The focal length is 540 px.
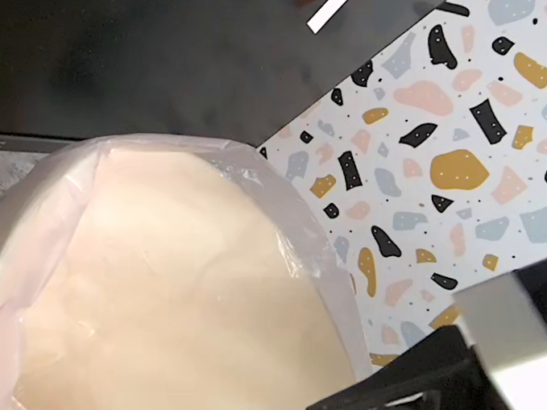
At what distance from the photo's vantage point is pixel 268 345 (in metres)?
0.340

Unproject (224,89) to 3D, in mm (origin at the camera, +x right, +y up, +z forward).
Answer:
(-36, 78, 391)

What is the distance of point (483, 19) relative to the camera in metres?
0.763

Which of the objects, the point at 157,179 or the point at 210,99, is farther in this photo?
the point at 210,99

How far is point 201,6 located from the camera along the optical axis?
28.5 centimetres

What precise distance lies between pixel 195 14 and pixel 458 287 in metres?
0.631

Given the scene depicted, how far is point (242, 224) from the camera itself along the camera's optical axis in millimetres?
314

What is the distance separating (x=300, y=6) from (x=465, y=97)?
0.491 metres

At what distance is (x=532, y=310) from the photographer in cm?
20.8

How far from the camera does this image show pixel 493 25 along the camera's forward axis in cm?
76.1

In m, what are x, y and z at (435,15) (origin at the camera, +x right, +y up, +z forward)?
(0.200, 0.237, 0.781)

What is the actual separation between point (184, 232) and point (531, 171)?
572mm

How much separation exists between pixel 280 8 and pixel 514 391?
21.9 centimetres

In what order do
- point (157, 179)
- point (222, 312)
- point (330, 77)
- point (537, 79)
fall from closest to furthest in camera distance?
point (157, 179) < point (222, 312) < point (330, 77) < point (537, 79)

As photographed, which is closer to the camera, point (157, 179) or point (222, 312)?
point (157, 179)

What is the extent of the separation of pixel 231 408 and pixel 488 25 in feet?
1.955

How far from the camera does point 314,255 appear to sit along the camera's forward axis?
1.069 feet

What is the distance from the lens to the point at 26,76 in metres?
0.253

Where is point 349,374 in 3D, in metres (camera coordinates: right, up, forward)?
(0.035, -0.085, 0.336)

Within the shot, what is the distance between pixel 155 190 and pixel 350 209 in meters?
0.620

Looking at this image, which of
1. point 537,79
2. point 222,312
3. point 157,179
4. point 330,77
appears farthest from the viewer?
point 537,79

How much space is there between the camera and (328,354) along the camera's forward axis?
1.098ft
